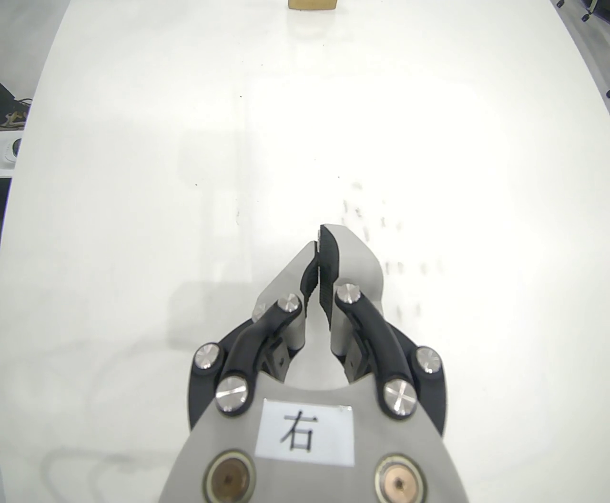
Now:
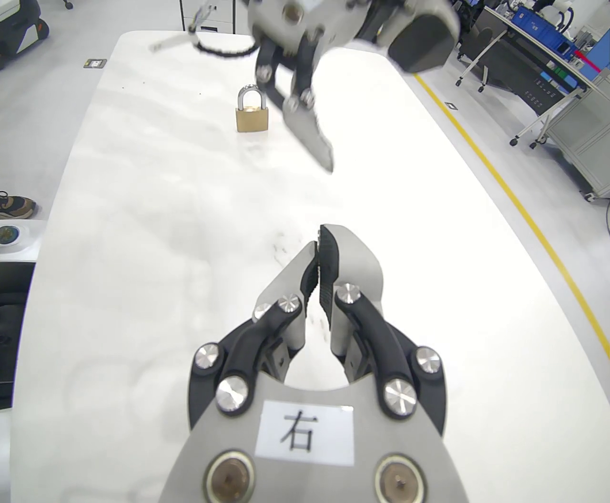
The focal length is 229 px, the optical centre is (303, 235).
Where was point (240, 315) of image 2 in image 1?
hidden
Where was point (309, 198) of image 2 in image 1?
[396, 130]
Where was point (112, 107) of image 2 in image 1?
out of view
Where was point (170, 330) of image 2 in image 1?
[180, 320]
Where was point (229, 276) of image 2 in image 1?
[266, 247]
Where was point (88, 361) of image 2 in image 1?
[76, 349]
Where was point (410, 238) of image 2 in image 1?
[538, 214]
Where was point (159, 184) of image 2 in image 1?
[169, 91]
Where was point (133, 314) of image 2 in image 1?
[130, 290]
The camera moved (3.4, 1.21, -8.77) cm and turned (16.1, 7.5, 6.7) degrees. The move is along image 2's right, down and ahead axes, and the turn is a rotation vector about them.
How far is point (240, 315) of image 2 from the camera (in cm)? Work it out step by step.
Match in image 1: hidden, so can't triangulate
Depth by eye: about 20.6 cm
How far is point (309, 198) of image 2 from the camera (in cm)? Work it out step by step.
Match in image 1: (396, 130)
Lens distortion: small
Without the rotation = (396, 130) rotated by (-16.1, -7.5, -6.7) degrees = (349, 196)
Parallax in x = 349 - 309 = 40 px
Pixels from centre = 349 - 303 = 46 px
Depth = (focal length * move right - pixels from centre * move ahead) / parallax = (229 * 3.4 - 46 * (-8.77)) / 40 = (778.6 - (-403.42)) / 40 = 1182.02 / 40 = 29.6 cm
